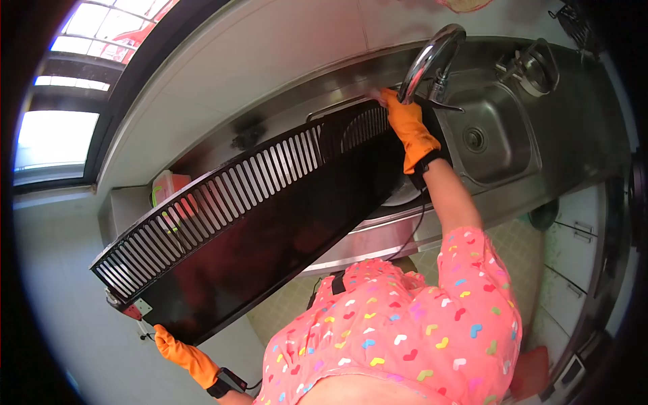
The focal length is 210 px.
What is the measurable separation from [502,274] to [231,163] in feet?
1.34

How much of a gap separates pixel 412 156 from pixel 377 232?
251 mm

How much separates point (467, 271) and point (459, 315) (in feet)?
0.22

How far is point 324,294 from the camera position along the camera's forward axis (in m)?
0.47

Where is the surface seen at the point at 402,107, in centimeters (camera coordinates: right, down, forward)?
(15.7, -20.0, 39.4)

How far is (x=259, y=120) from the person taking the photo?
58.7 cm

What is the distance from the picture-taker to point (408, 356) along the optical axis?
153 millimetres

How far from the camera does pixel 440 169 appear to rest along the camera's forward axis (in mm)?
350

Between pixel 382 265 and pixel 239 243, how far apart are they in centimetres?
37.8

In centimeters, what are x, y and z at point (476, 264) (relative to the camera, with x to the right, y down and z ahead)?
(18.3, 7.9, 20.1)

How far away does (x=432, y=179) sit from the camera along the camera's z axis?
36.8cm

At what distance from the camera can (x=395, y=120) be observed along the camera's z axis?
40.9 cm

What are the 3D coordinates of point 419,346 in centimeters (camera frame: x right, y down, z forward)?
(9.1, 14.7, 15.5)

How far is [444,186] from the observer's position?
33.8 cm

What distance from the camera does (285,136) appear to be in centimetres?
34.5

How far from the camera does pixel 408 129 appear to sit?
15.51 inches
